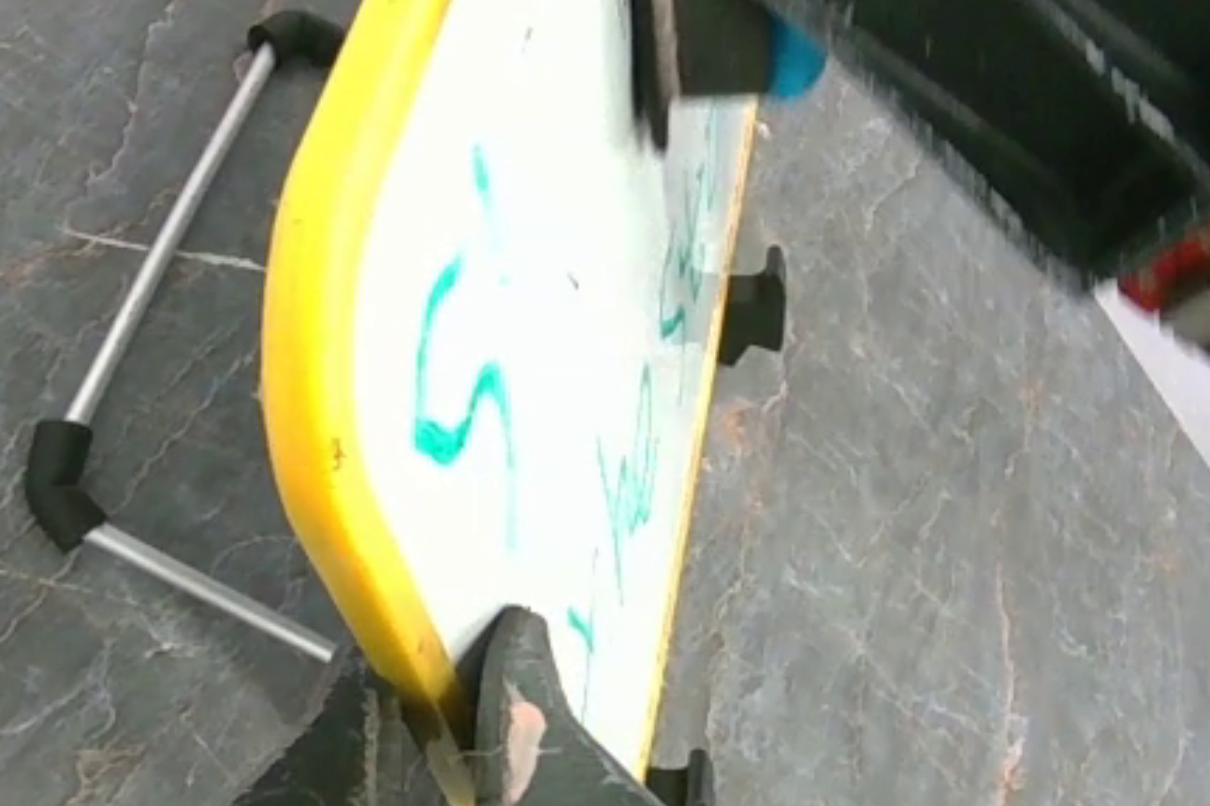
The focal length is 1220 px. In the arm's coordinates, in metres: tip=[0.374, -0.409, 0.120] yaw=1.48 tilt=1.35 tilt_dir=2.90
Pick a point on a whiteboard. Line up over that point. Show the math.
Whiteboard: at (515, 299)
Going straight down, the gripper lands at: (154, 786)
Gap right in the picture ≈ -0.012 m, after correcting for the viewing angle (in raw pixels, the point is right of the landing spot)
Gap up in the picture ≈ 0.027 m
Picture right, in the arm's axes = (cos(yaw), sin(yaw)) = (cos(1.48), sin(1.48)) = (0.091, 0.996)
Picture up, in the arm's axes = (-sin(yaw), cos(yaw)) = (-0.996, 0.091)
Move = gap right × picture right + gap up × picture up = -0.012 × (0.091, 0.996) + 0.027 × (-0.996, 0.091) = (-0.028, -0.009) m
Target = tip + move = (0.374, -0.409) + (-0.028, -0.009) = (0.346, -0.418) m
Length of the move = √((-0.028)² + (-0.009)²) = 0.029 m
Already lined up (within 0.02 m)? 0.029 ≥ 0.02, so no
